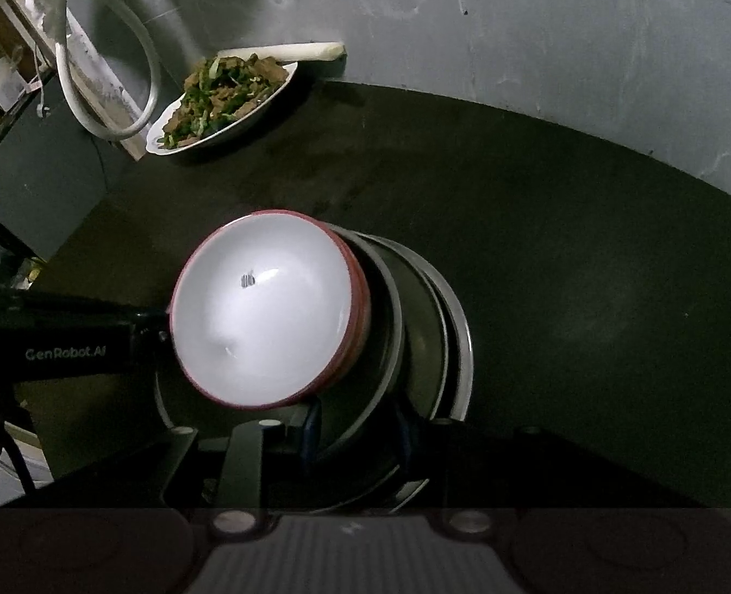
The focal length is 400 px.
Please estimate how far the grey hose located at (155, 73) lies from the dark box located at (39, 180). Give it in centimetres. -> They're about 55.7 centimetres apart.
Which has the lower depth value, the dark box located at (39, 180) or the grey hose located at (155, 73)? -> It's the grey hose.
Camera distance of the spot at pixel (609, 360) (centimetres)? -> Roughly 18.2 centimetres from the viewpoint.
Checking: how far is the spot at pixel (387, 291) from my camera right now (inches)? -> About 6.1 inches.
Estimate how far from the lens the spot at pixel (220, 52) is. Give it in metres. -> 0.473 metres, roughly.
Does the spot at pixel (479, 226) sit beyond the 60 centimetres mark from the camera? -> No.
